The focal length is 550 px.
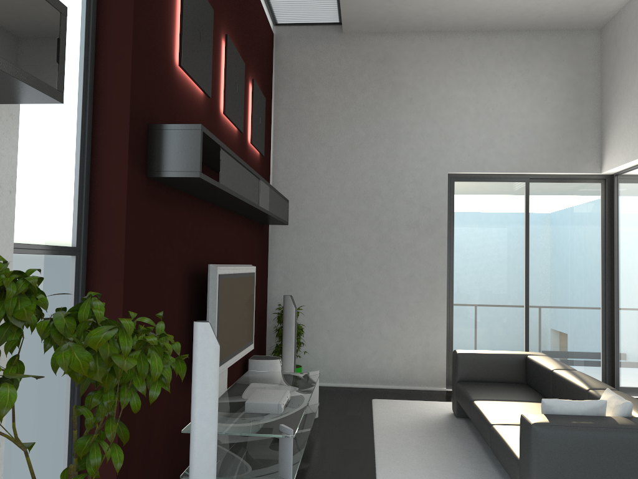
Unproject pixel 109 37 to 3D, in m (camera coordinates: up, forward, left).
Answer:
(1.06, 2.90, 1.10)

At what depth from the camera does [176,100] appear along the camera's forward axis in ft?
11.7

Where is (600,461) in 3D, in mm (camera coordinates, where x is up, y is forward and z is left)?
(-1200, 2985, -1523)

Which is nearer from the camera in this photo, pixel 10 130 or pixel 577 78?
pixel 10 130

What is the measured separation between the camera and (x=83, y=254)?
2.81 metres

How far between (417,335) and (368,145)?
8.06ft

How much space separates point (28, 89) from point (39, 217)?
105cm

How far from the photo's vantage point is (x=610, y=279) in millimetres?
6800

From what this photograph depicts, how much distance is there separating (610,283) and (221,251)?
490cm

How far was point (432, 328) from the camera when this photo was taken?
6.85m

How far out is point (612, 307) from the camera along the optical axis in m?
6.73

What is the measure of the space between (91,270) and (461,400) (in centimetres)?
364

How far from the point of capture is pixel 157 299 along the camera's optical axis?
3.29 m

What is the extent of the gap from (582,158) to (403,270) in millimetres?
2590

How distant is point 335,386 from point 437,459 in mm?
2665

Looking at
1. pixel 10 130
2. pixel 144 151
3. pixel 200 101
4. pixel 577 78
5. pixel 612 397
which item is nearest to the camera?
pixel 10 130

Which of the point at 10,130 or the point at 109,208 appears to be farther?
the point at 109,208

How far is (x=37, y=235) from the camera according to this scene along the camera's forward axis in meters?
2.44

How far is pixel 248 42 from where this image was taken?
5.67 metres

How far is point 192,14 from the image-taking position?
369 cm

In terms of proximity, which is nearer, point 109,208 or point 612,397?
point 109,208

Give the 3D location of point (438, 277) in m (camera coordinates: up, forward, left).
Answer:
(-0.47, 6.88, -1.49)

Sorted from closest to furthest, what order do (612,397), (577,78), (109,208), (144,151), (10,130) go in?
(10,130) < (109,208) < (144,151) < (612,397) < (577,78)
